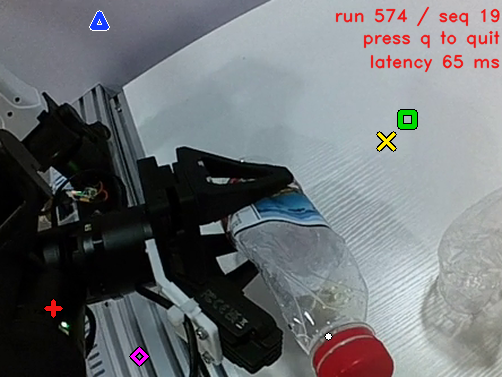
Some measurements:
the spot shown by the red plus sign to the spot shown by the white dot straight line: 5.2 inches
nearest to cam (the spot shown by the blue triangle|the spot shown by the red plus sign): the spot shown by the red plus sign
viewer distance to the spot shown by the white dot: 6.2 inches
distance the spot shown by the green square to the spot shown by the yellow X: 1.5 inches
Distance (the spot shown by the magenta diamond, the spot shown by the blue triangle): 20.9 inches
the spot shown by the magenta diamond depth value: 15.0 inches
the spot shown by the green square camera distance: 16.2 inches
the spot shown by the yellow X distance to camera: 16.1 inches
